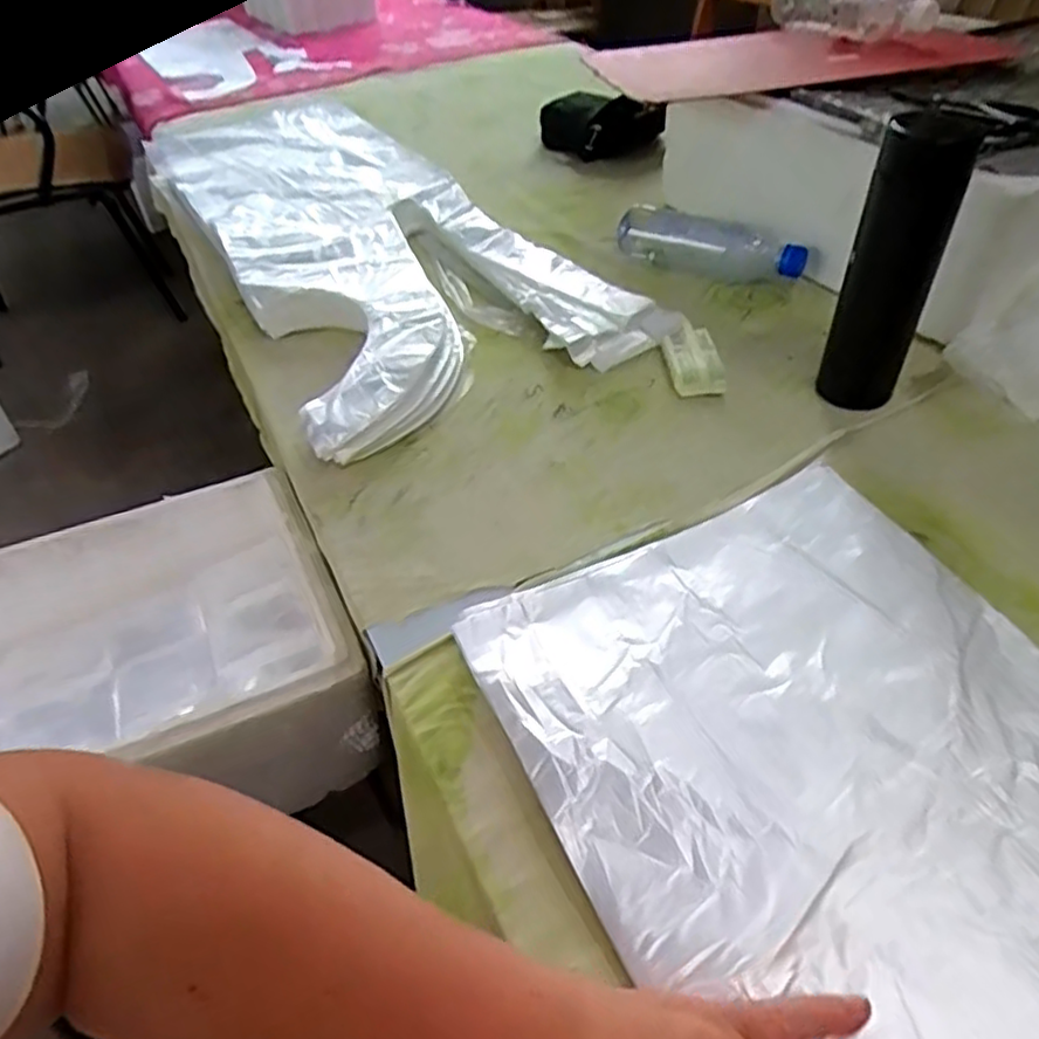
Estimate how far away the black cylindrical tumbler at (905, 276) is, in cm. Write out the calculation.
Edge pixels: (940, 107), (838, 408)
True size ≈ 25.0 cm
Size in pixels = sqrt((940 - 838)^2 + (408 - 107)^2) = 318 px
Focal length ≈ 750 px
Distance from the camera = focal length * true size / size in pixels = 750 * 25.0 / 318 = 59.0 cm
